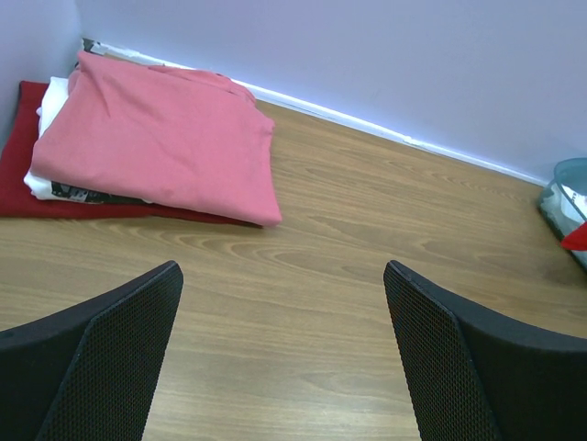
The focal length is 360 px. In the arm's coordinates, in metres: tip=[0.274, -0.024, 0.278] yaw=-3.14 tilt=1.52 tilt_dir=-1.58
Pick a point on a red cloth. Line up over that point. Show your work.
Red cloth: pixel (16, 201)
Spot straight below the gripper: (204, 397)
Gap right in the image ≈ -0.227 m
Gap up in the image ≈ 0.170 m
Image right, in the arm's axes = (cos(yaw), sin(yaw)) = (cos(-3.14), sin(-3.14)) = (-1.000, -0.002)
Image up, in the arm's axes = (-sin(yaw), cos(yaw)) = (0.002, -1.000)
Move = gap right × image right + gap up × image up = -0.227 × (-1.000, -0.002) + 0.170 × (0.002, -1.000) = (0.227, -0.170) m
Goal = tip + move = (0.274, -0.024) + (0.227, -0.170) = (0.501, -0.194) m
Length of the move = √(0.227² + (-0.170)²) = 0.284 m
Already lined up (within 0.02 m)? 0.284 ≥ 0.02, so no
